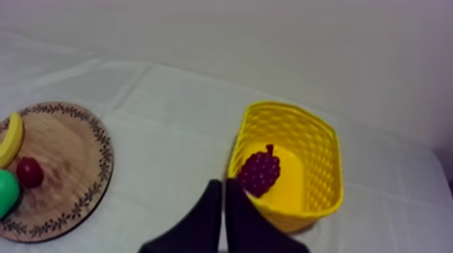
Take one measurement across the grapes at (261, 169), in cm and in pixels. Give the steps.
Real span ≈ 6.2 cm
Edge pixels: (249, 157), (274, 183)
Apparent span = √((274 − 249)² + (183 − 157)²) = 36 px
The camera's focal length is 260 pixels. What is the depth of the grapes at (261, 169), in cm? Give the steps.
Distance = focal length × real span ÷ apparent span = 260 × 6.2 ÷ 36 = 44.8 cm
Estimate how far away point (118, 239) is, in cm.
33.6
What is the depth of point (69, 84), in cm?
51.4
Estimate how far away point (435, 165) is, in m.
0.629
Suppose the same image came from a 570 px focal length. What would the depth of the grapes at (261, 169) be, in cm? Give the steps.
Distance = focal length × real span ÷ apparent span = 570 × 6.2 ÷ 36 = 98.2 cm
